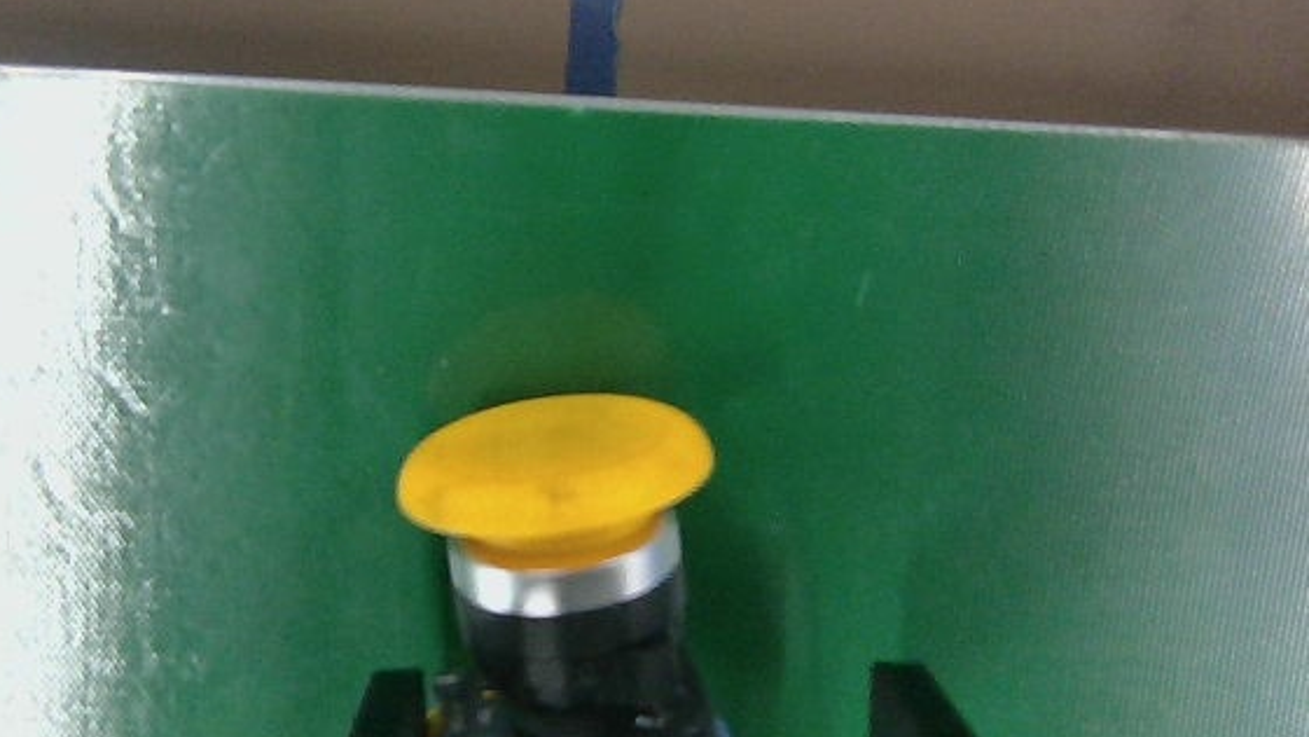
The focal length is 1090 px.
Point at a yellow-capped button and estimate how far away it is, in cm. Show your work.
Pixel: (564, 483)
Edges: (400, 480), (704, 480)
Size in pixels = 704 − 400 = 304 px
Physical size ≈ 4.1 cm
Depth = focal length × physical size / size in pixels = 1090 × 4.1 / 304 = 14.7 cm
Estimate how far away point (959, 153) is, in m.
0.152
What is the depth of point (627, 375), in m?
0.156
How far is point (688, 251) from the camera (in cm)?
15.3
